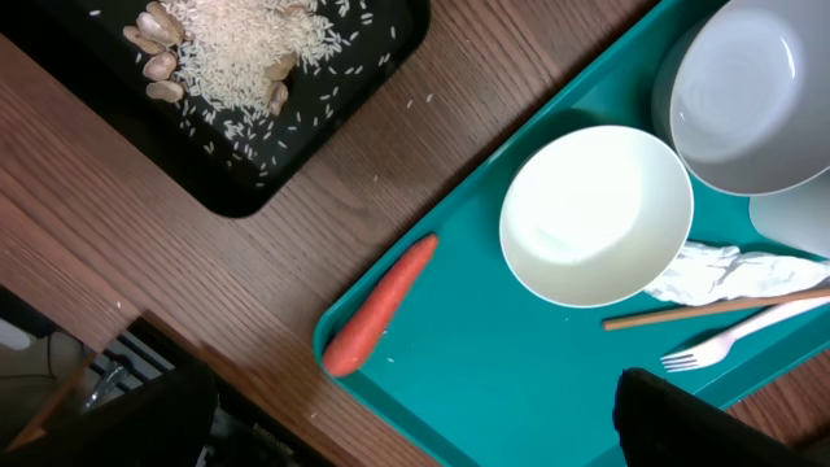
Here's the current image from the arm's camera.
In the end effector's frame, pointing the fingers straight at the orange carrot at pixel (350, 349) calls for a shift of 1.9 in left and 5.7 in down.
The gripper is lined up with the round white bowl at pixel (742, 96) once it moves 8.5 in right and 1.3 in up.
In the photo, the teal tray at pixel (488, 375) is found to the right of the gripper.
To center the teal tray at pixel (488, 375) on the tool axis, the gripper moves 2.4 in right and 7.6 in down.
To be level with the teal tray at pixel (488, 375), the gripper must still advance 7.8 in.
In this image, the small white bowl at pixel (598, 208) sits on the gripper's right.
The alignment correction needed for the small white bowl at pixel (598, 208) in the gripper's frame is 5.1 in right and 1.7 in down.
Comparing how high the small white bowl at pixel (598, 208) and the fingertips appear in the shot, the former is higher.
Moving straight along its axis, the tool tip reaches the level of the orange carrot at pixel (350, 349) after 6.9 in.
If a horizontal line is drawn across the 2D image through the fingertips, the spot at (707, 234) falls above it.
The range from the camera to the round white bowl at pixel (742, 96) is 10.8 in.
